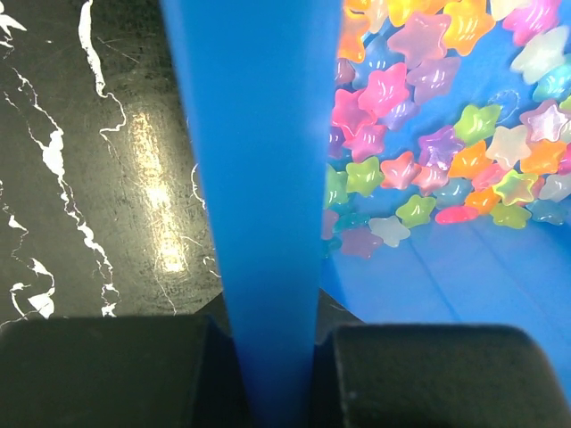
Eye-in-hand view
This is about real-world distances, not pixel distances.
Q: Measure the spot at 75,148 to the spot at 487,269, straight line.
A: approximately 24.0 cm
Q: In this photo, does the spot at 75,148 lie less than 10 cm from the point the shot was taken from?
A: no
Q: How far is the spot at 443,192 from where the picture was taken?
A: approximately 17.6 cm
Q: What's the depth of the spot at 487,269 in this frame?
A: approximately 16.5 cm
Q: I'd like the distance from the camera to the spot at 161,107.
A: approximately 21.4 cm
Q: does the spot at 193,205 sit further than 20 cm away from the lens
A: yes
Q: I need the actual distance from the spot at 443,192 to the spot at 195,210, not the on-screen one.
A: approximately 16.0 cm
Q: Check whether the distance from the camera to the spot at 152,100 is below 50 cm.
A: yes
